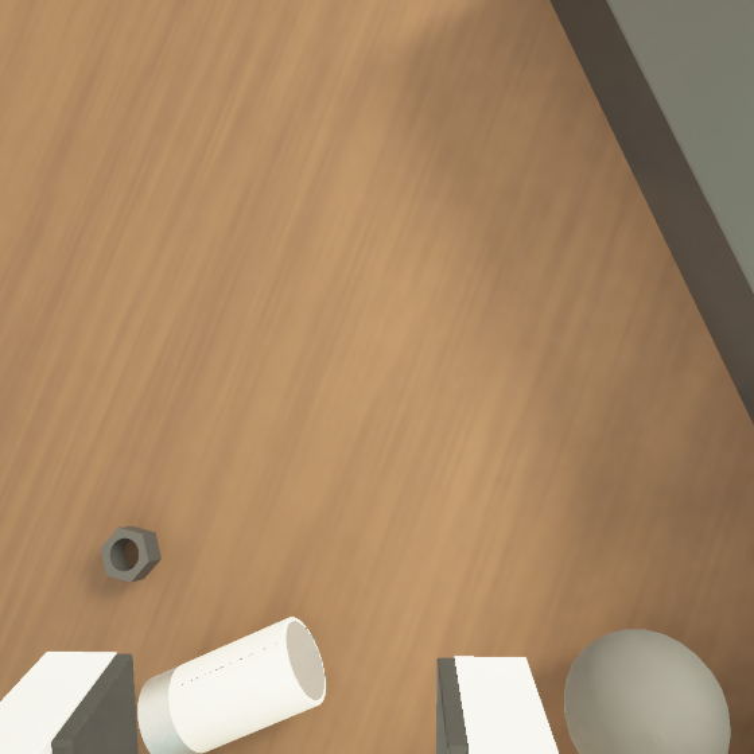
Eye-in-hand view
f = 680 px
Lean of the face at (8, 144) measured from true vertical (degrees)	90
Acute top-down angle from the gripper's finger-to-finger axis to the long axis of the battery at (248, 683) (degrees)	24
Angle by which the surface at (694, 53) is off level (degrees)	0
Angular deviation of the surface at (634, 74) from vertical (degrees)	0
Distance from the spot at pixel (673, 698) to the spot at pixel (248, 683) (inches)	4
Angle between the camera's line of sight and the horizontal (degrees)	75
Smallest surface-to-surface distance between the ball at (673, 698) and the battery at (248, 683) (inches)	3
